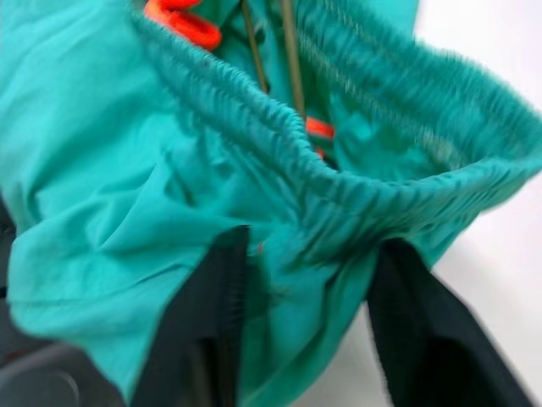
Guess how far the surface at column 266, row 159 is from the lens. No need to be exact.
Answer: 9 centimeters.
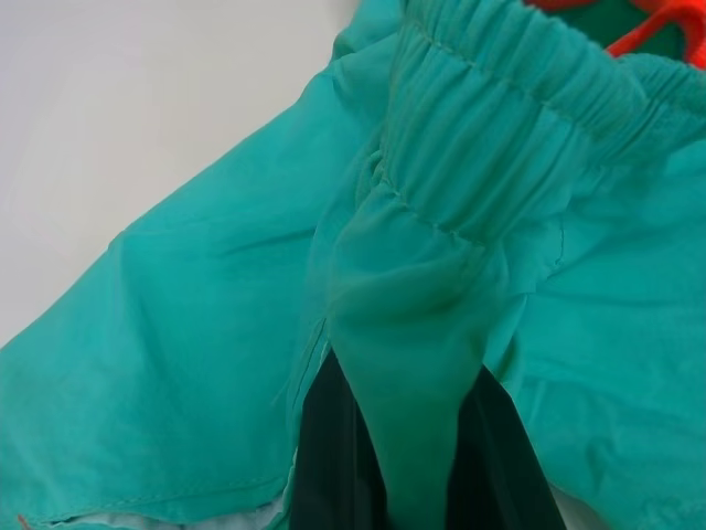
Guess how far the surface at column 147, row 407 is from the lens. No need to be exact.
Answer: 11 centimeters.
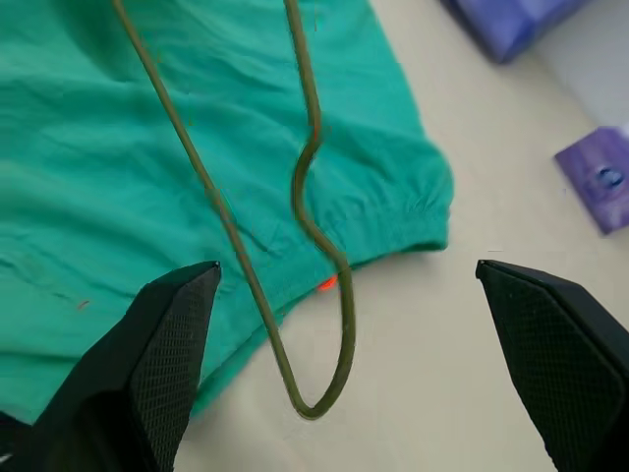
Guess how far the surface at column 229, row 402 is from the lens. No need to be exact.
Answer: 19 centimeters.
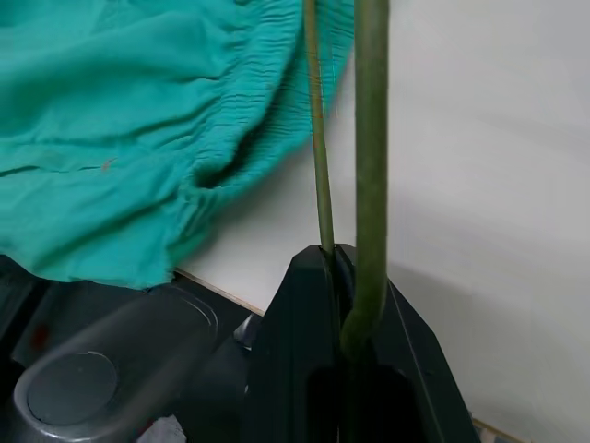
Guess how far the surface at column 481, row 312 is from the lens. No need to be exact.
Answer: 13 centimeters.
